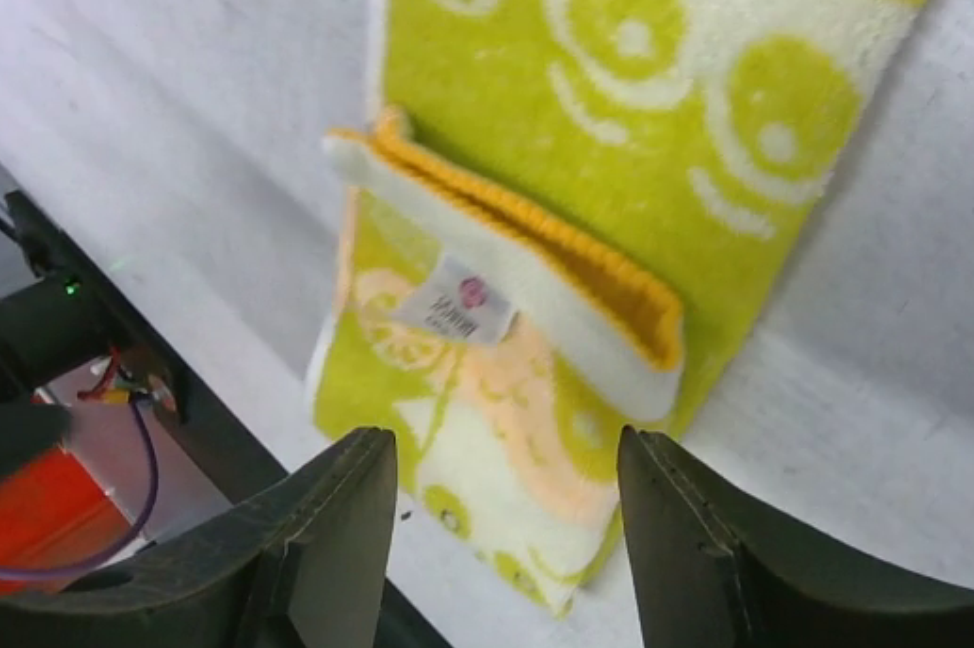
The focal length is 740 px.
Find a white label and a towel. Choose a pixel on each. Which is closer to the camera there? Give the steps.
White label: at (456, 304), depth ~ 19.6 cm
Towel: at (652, 64), depth ~ 14.3 cm
Compare the depths: 14.3 < 19.6
Closer: towel
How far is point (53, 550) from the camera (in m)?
1.17
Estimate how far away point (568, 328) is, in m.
0.17
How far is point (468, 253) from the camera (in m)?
0.19
